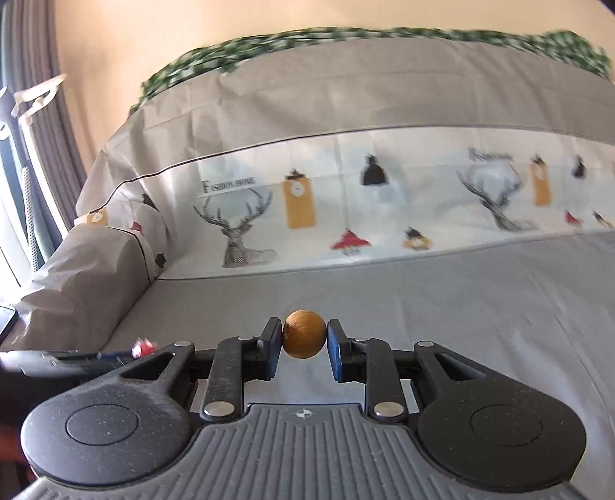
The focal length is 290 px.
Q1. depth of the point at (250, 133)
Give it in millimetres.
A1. 585 millimetres

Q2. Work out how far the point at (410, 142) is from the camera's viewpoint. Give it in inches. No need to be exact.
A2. 22 inches

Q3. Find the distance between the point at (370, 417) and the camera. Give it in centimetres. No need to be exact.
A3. 6 centimetres

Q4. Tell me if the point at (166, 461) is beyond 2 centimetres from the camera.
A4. yes

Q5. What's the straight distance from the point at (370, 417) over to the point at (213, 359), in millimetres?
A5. 55 millimetres

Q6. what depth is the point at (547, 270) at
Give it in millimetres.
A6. 400 millimetres

